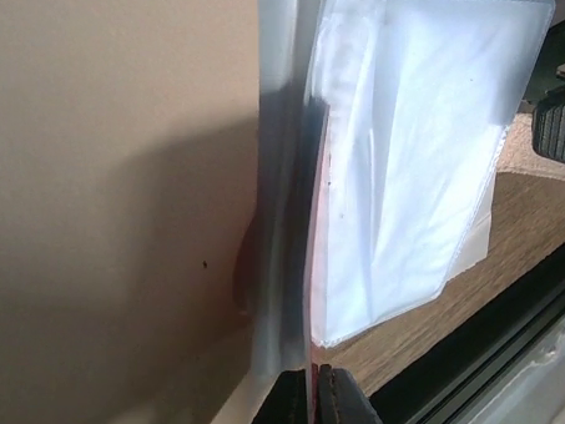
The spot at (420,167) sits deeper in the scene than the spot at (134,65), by 4.5 cm.
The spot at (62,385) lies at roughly 9.2 cm from the camera.
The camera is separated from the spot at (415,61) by 10.1 cm.
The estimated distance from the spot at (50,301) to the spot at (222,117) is 4.2 cm.
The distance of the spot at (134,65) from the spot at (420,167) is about 7.3 cm.
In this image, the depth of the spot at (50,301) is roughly 8.3 cm.
